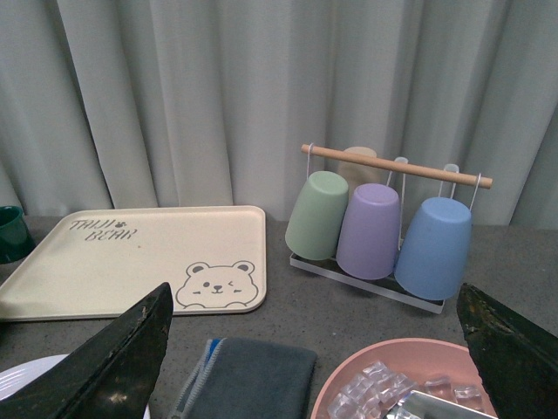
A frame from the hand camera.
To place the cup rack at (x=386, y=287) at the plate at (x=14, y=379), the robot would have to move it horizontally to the left in the image.
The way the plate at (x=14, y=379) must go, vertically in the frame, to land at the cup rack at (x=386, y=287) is up.
